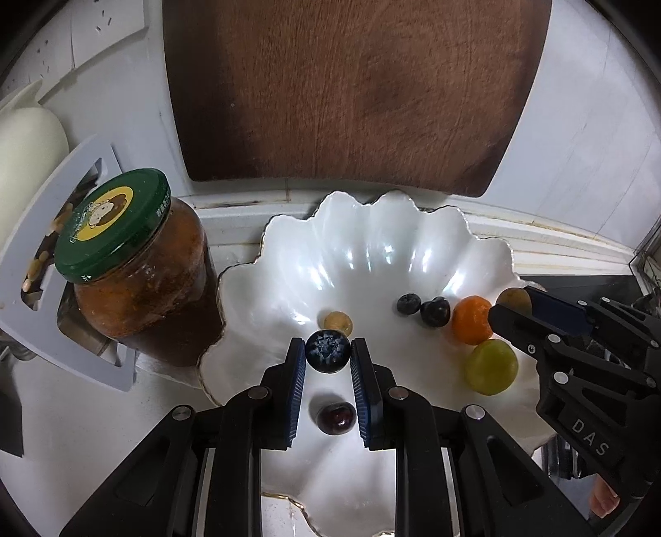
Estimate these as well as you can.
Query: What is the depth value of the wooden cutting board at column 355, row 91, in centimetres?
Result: 13.2 centimetres.
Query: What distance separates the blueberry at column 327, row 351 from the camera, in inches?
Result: 4.6 inches.
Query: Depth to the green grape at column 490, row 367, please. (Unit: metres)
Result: 0.161 metres.
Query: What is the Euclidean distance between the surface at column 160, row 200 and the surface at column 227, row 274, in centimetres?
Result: 7.0 centimetres.
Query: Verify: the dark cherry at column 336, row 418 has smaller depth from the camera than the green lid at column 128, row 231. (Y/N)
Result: N.
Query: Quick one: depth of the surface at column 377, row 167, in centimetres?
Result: 18.3 centimetres.
